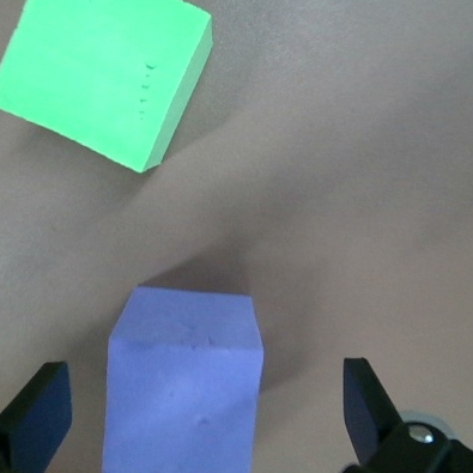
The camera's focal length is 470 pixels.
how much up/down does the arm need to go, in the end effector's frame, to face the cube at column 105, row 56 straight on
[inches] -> Up 4.3 inches
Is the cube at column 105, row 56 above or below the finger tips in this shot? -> Above
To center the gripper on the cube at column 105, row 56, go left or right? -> Left
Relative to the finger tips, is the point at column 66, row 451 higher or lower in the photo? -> Lower
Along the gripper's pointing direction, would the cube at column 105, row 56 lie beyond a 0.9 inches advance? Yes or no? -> No
